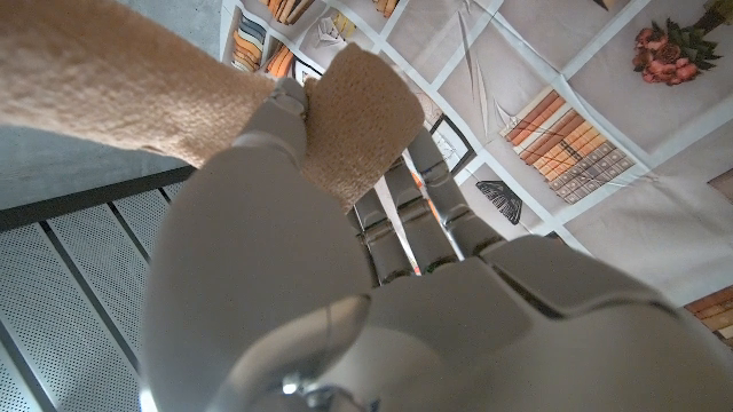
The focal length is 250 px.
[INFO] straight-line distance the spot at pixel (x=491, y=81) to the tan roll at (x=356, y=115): 48.9 cm.
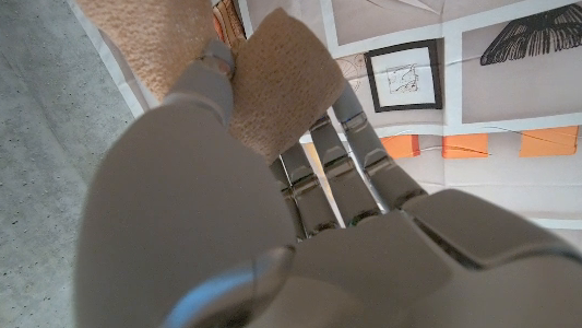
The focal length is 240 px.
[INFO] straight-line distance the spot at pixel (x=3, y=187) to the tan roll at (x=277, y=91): 87.3 cm.
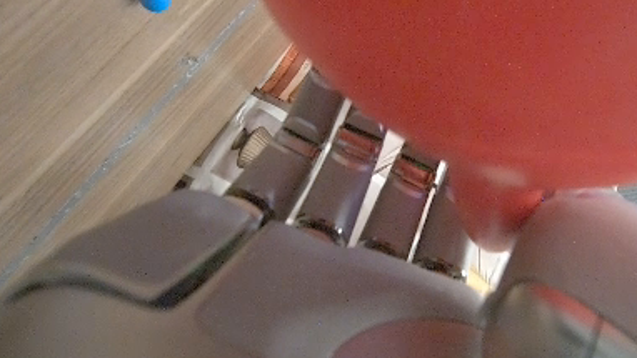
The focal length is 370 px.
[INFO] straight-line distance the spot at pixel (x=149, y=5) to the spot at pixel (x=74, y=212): 22.6 cm.
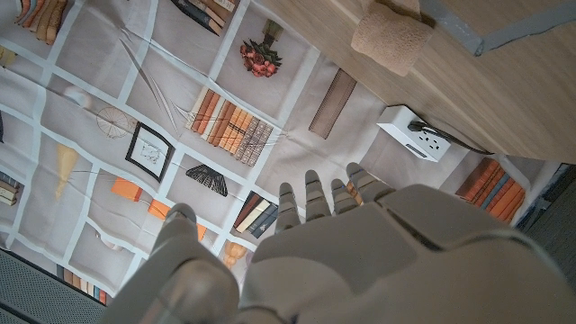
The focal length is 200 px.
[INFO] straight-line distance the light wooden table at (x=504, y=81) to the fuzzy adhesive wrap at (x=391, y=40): 13.3 cm.
